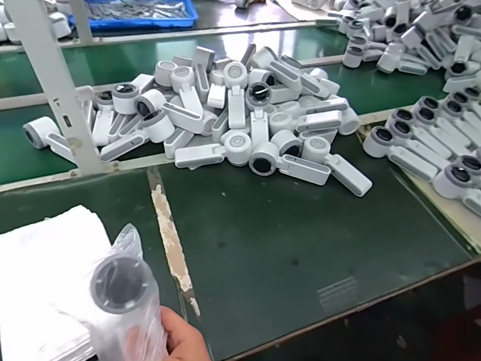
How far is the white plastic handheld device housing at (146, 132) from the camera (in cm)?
66.8
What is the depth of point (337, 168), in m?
0.65
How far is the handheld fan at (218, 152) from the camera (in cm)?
67.0
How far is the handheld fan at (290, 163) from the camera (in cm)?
66.4
